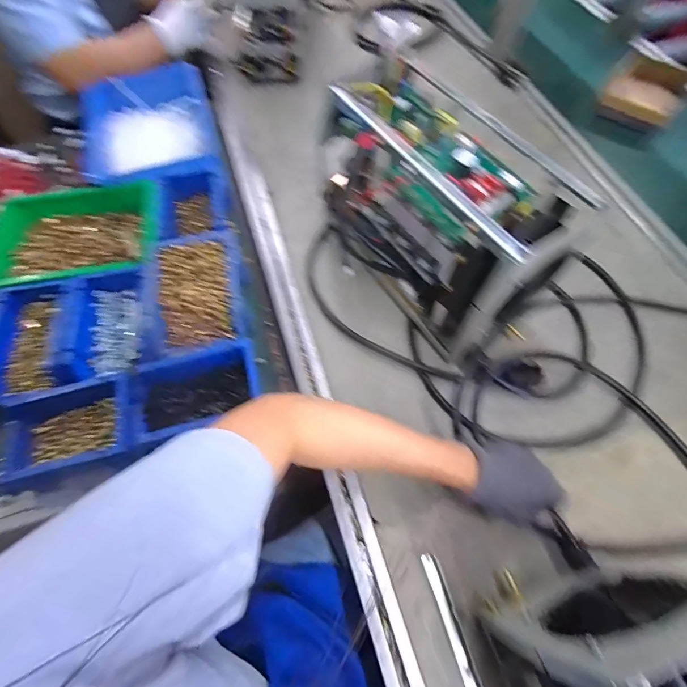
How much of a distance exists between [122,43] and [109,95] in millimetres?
105

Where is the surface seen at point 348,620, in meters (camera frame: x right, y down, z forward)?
(0.006, 0.362, 0.479)

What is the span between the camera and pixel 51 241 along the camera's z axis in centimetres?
59.2

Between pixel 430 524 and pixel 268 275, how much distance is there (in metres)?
0.445

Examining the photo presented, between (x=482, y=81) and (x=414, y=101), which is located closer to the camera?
(x=414, y=101)

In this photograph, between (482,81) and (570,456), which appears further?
(482,81)

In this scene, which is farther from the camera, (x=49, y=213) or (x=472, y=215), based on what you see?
(x=49, y=213)

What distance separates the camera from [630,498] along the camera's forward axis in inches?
17.49

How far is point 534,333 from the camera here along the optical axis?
0.525m

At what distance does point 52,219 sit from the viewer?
602mm

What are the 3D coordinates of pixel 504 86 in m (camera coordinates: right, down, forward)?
(0.367, -0.587, 0.838)

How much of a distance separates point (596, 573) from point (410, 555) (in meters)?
0.191

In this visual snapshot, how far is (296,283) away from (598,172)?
1.975ft

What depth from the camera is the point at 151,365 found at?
17.70 inches

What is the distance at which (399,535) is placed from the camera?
446mm

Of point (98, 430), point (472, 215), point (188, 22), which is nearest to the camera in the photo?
point (472, 215)

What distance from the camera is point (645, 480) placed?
449 millimetres

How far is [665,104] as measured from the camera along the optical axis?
2.504 feet

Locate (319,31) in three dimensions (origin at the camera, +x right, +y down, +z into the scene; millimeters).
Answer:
(-62, -820, 963)

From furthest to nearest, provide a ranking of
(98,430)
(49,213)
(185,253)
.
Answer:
(49,213), (185,253), (98,430)

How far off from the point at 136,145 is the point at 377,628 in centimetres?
91.2

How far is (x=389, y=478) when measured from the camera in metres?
0.479

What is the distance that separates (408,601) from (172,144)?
2.960 feet
